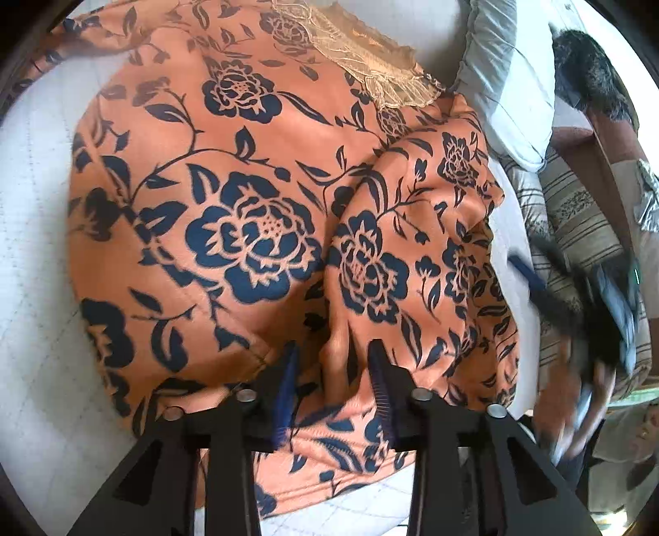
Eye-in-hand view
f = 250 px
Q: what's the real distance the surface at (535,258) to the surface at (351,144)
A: About 62.3cm.
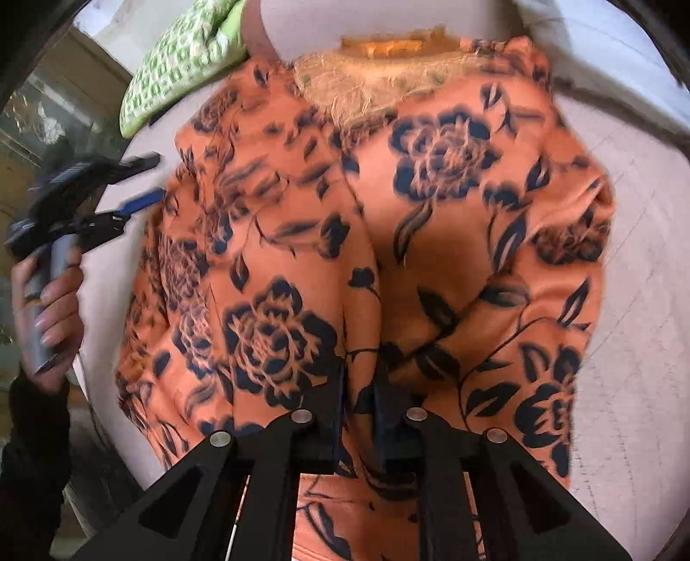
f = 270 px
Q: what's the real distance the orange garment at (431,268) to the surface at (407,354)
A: About 5.1cm.
